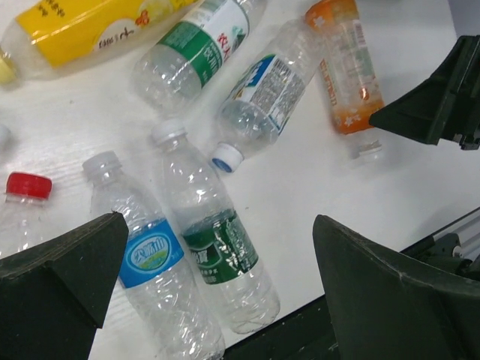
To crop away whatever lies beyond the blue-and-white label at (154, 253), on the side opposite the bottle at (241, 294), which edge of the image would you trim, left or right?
left

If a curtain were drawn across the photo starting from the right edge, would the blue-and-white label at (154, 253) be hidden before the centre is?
no

